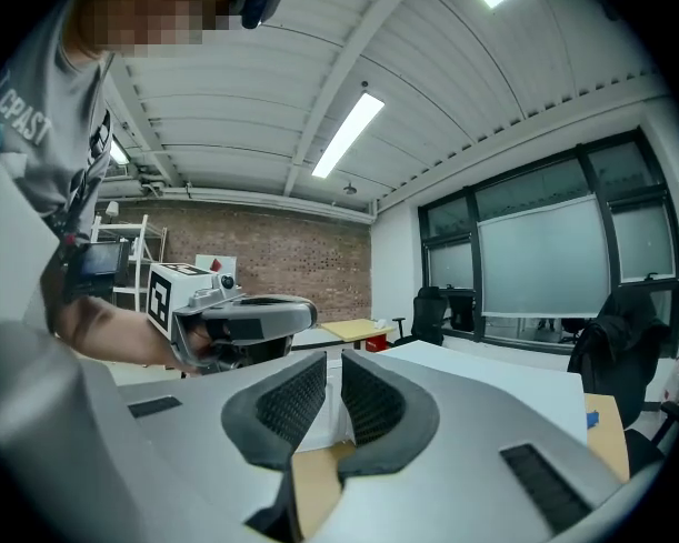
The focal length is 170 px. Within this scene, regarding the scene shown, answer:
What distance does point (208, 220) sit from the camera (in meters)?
2.316

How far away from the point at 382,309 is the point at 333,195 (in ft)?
7.991

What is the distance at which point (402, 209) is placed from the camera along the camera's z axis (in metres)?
2.872

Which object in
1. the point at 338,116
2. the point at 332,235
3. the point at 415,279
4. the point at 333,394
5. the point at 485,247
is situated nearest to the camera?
the point at 333,394

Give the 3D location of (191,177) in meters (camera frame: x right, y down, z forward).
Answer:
(-2.459, -1.574, 2.028)

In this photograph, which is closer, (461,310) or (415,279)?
(461,310)

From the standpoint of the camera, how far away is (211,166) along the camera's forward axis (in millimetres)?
1902

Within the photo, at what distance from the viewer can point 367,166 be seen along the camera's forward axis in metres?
2.240

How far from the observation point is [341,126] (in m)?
1.188

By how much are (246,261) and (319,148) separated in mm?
2053

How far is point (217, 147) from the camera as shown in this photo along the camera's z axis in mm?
1579

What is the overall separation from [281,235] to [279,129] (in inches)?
67.33

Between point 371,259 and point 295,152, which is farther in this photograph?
point 371,259

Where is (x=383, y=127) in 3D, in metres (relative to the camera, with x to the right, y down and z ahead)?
(0.506, -1.616, 1.513)

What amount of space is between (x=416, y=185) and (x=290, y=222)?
2.262 meters

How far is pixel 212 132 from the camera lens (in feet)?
4.398

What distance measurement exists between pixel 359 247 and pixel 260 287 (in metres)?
2.116

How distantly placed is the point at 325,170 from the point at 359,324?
1.857 m

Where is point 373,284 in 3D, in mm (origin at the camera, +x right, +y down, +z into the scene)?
(734, 285, 3550)

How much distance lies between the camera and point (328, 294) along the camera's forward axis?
10.429 feet

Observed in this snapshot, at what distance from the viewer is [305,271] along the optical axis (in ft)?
9.891

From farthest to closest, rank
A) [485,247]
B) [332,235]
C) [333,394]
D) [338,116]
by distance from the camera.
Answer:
[332,235], [485,247], [338,116], [333,394]
